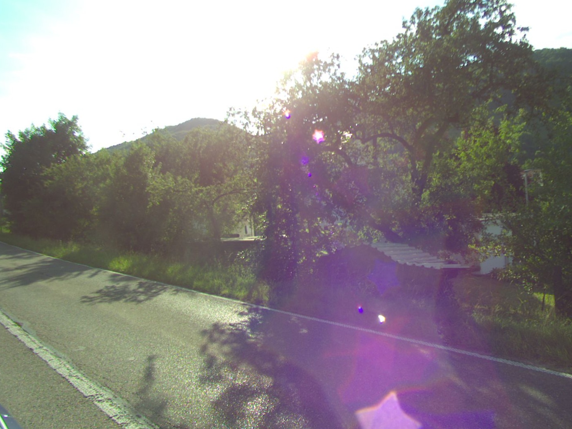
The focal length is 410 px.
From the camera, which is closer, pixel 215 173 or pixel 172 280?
pixel 172 280

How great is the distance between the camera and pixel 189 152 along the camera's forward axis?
2203cm

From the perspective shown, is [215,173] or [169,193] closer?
[169,193]

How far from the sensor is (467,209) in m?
10.8

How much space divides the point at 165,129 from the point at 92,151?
37.4ft

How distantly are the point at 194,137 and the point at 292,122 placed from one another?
43.0 feet

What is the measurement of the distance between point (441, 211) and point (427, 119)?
264cm

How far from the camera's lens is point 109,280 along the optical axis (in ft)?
32.8

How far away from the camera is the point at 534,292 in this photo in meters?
12.4

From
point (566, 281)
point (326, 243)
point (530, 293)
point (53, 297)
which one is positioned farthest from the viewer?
point (530, 293)

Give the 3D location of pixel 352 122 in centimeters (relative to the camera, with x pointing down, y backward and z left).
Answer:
(-220, -993, -166)

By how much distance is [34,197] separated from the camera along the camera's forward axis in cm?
2935

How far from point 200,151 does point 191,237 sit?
31.8ft

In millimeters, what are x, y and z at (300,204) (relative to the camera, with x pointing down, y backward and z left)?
(-225, -9761, -364)

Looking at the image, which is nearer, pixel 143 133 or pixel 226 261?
pixel 226 261

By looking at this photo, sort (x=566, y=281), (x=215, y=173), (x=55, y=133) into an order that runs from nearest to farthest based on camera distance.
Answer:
(x=566, y=281) < (x=215, y=173) < (x=55, y=133)

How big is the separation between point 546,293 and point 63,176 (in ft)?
85.5

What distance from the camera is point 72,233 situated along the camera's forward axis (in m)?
24.2

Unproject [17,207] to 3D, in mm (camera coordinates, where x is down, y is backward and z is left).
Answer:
(-460, -29957, 18442)

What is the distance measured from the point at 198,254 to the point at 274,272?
5.46 metres

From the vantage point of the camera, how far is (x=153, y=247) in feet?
55.4

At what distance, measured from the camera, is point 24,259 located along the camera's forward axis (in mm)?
15669

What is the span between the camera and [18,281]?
998 centimetres
